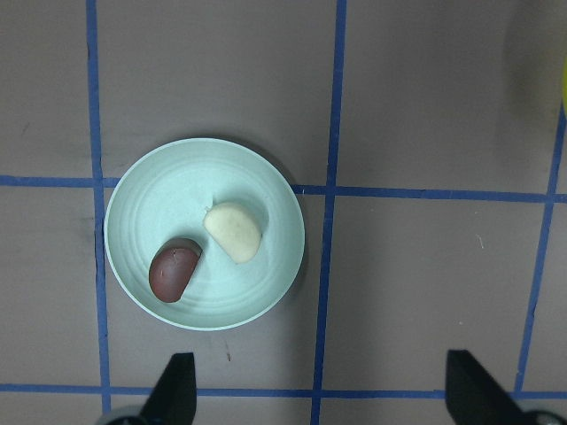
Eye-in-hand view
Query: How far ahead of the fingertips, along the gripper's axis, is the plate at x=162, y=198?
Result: Looking down the gripper's axis, the fingertips are behind the plate at x=162, y=198 by 0.272 m.
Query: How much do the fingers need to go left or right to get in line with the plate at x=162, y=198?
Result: Laterally, the plate at x=162, y=198 lies away from the gripper tips by 0.141 m to the left.
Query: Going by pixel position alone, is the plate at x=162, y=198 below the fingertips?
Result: No.
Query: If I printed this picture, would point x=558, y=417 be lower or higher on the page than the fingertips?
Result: In the picture, point x=558, y=417 appears lower than the fingertips.
